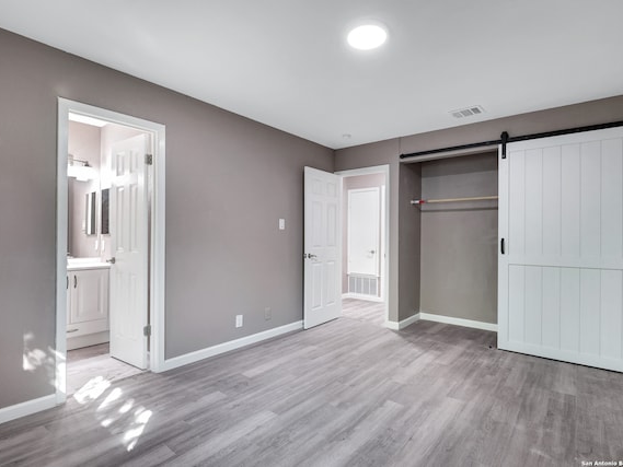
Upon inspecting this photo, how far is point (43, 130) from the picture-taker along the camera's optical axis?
247cm

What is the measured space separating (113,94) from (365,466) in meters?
3.18

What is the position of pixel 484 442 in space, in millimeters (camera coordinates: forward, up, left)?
(2035, -1261, -1045)

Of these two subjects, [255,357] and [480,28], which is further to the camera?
[255,357]

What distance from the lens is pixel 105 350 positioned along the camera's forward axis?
3.81 m

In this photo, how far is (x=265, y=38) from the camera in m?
2.31

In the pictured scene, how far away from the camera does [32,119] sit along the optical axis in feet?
7.96

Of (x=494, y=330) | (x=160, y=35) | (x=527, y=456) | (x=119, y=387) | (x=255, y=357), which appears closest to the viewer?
(x=527, y=456)

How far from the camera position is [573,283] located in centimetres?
324

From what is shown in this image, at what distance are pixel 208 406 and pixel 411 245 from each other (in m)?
3.31

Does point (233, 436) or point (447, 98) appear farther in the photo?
point (447, 98)

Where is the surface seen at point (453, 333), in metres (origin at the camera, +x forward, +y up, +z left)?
(4.33, -1.27, -1.82)

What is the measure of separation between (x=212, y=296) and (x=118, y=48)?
224 cm

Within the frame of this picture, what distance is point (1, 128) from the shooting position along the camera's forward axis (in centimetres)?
231

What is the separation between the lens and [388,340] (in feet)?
13.2

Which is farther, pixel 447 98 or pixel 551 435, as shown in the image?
pixel 447 98

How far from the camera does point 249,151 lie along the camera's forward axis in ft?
12.8

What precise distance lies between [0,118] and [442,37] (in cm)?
292

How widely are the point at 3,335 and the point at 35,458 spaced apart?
84cm

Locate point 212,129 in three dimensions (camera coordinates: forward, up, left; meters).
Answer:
(3.53, 1.05, 0.99)

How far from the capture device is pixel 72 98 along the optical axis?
2607mm

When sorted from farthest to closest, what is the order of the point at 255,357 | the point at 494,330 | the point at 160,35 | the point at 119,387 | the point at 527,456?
the point at 494,330, the point at 255,357, the point at 119,387, the point at 160,35, the point at 527,456

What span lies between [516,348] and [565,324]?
1.78ft
